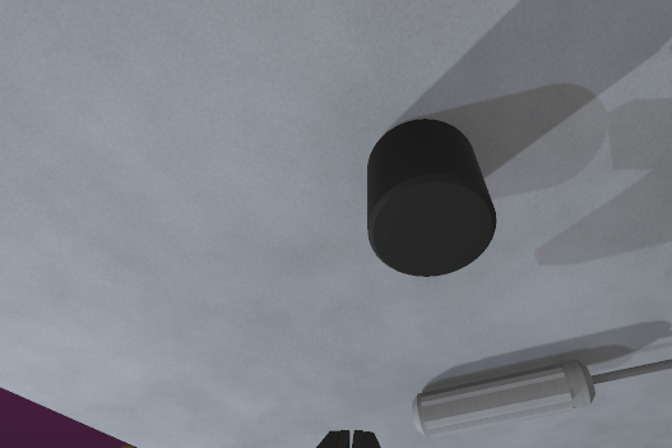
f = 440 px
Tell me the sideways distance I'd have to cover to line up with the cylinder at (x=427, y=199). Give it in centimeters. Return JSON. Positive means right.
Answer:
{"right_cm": 1.8}
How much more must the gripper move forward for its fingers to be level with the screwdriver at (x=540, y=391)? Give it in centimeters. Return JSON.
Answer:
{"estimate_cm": 5.7}
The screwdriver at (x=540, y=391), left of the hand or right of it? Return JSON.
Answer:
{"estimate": "right"}
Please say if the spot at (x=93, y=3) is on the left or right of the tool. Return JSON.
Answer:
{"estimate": "left"}
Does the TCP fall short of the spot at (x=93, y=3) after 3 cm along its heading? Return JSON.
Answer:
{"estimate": false}
